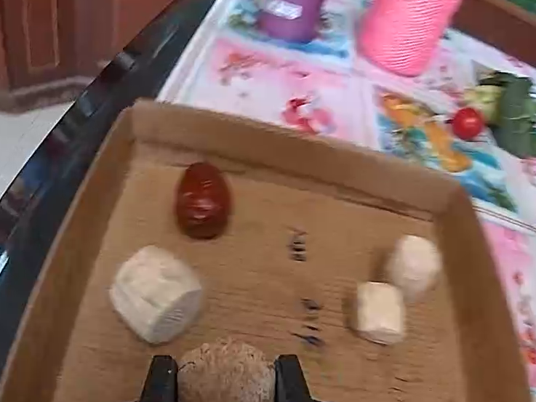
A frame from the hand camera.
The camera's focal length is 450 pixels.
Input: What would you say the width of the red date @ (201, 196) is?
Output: To fit around the red date @ (201, 196), the fingers should spread 2.7 cm.
